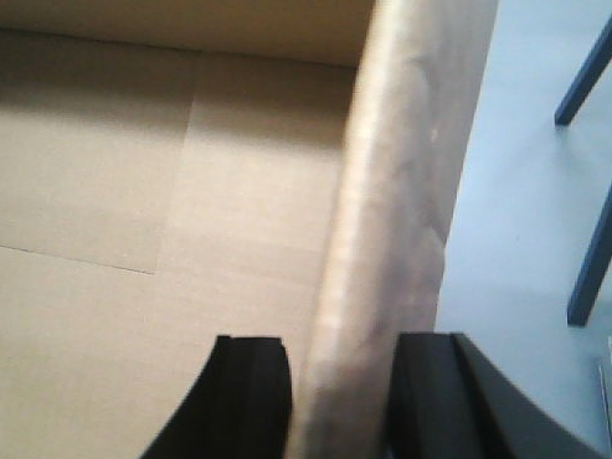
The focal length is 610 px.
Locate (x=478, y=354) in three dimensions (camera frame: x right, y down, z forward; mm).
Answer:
(28, 21, 101)

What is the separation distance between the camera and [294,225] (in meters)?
0.321

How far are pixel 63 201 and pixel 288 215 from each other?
0.131 m

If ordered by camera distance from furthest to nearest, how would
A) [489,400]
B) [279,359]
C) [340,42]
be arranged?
[340,42] → [279,359] → [489,400]

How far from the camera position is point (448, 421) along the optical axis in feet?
0.286

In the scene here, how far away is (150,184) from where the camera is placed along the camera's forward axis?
1.128 feet

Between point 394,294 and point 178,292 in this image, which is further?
point 178,292

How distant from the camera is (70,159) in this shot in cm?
35.5

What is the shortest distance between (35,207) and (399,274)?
0.299m

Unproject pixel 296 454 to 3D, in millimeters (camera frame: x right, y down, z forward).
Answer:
(-1, 33, 91)

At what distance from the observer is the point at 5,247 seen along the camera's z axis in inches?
14.06

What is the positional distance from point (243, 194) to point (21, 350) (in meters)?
0.146

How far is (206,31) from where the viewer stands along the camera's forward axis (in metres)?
0.314

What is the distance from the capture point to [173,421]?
88 millimetres

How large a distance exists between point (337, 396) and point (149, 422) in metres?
0.250

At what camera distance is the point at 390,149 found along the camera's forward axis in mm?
103

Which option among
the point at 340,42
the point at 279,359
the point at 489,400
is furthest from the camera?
the point at 340,42

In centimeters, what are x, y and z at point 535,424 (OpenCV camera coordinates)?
(3.0, 2.5, 8.0)

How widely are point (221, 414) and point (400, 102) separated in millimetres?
58

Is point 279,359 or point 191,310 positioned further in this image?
point 191,310

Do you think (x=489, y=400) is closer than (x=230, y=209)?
Yes

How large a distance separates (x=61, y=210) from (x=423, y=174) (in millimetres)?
282

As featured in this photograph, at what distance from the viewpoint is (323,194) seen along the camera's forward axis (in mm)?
318
